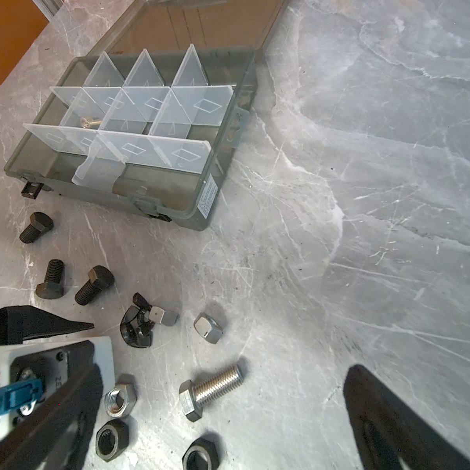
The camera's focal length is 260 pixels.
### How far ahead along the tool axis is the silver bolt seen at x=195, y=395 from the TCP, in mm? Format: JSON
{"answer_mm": 66}

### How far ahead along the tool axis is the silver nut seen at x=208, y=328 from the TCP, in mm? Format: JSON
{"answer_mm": 96}

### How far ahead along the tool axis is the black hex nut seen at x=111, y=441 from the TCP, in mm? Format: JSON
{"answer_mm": 64}

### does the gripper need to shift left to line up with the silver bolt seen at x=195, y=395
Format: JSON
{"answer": true}

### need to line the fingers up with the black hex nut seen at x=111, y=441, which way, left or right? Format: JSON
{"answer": "left"}

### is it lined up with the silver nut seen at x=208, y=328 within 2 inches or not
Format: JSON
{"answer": false}

